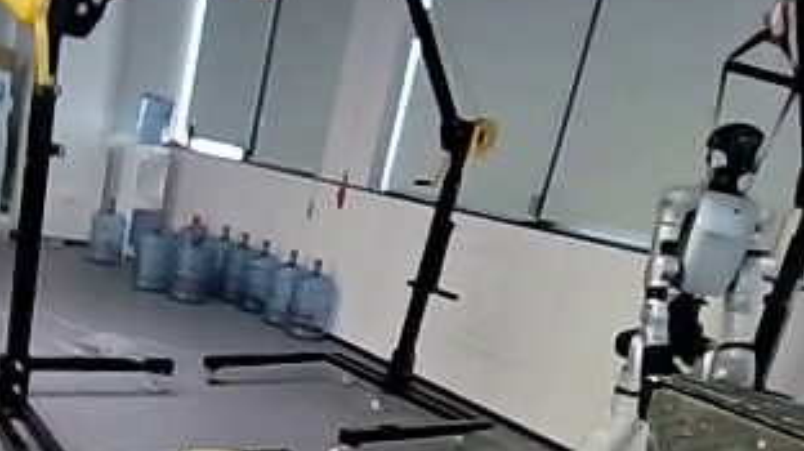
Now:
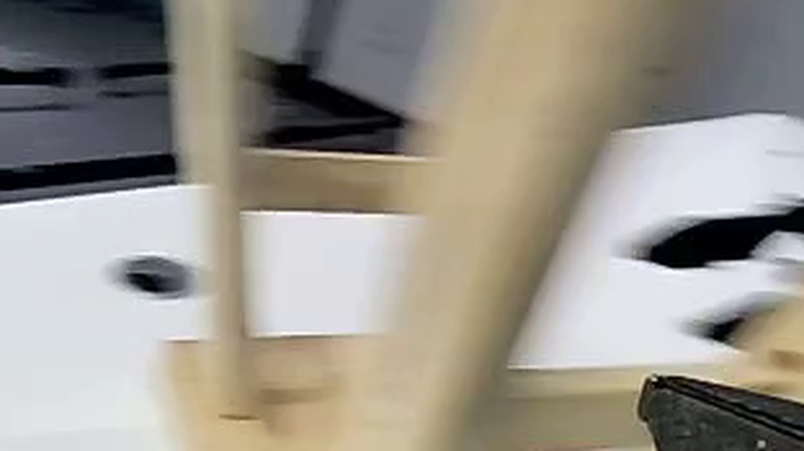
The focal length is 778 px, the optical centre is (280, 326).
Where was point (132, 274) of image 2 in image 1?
out of view
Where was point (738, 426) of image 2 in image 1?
on the gripper
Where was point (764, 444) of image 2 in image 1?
on the gripper
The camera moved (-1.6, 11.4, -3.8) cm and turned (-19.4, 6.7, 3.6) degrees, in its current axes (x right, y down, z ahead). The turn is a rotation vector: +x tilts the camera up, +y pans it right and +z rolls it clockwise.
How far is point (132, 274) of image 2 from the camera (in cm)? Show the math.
In image 1: out of view, so can't triangulate
Estimated depth: about 51.1 cm
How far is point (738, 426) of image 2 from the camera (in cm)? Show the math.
In image 1: it moves with the camera, so can't triangulate
Estimated depth: about 7.9 cm
